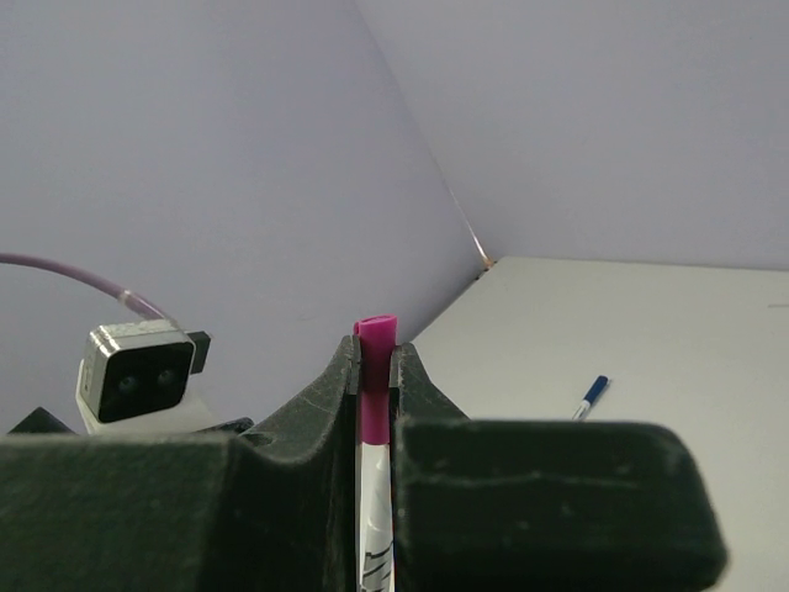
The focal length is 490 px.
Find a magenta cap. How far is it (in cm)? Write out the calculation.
Pixel: (376, 332)
Edge pixels: (375, 317), (375, 444)
Span in pixels = 444 - 317 = 127 px
True span ~ 3.5 cm
Depth = focal length * true span / span in pixels = 490 * 3.5 / 127 = 13.5 cm
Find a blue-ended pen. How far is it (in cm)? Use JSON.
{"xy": [600, 382], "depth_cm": 57.8}
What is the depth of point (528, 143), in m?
0.760
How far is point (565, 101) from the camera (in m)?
0.667
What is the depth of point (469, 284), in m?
1.020
